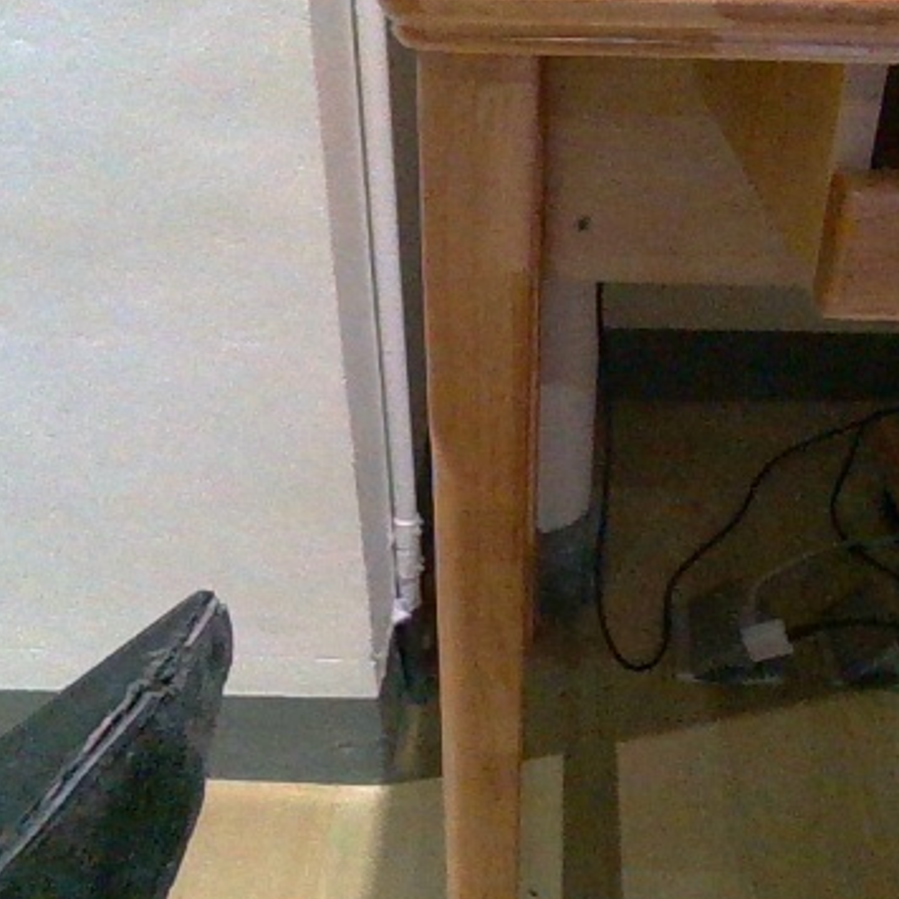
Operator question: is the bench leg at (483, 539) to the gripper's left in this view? yes
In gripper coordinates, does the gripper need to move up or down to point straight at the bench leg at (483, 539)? down
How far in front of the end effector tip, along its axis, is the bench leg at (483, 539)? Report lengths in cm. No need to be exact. about 25 cm
